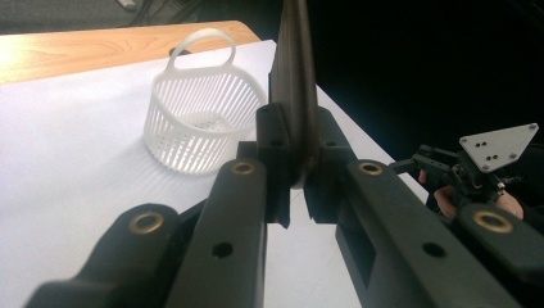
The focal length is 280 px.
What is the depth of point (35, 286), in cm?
21.6
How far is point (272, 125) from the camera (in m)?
0.102
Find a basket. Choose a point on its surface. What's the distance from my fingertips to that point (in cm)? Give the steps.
Where the fingertips would meet: at (284, 142), depth: about 10.8 cm
Basket: at (207, 99), depth: about 38.1 cm
Forward = object depth - fingertip depth = 38.1 - 10.8 = 27.3 cm
Right of the fingertips: about -9.3 cm
Down from the fingertips: about -7.0 cm
Total distance = sqrt(forward^2 + right^2 + down^2) = sqrt(27.3^2 + (-9.3)^2 + (-7.0)^2) = 29.7 cm
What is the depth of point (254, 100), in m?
0.363
